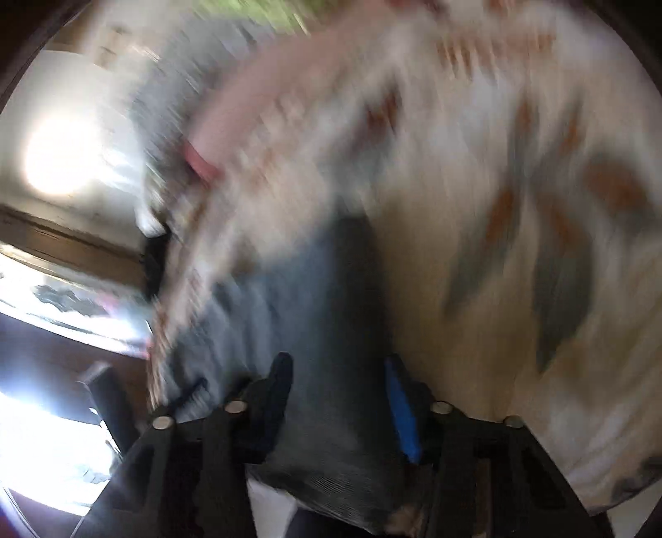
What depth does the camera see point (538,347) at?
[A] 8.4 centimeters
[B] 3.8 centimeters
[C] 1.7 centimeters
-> A
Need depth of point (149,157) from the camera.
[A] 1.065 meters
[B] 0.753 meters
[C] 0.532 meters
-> C
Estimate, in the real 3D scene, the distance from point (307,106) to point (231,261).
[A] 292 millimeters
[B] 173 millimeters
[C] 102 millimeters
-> A
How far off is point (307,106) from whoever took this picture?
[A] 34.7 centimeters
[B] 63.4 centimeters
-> A
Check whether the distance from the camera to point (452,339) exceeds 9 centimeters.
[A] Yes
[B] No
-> A
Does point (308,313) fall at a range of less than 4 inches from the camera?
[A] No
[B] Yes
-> A
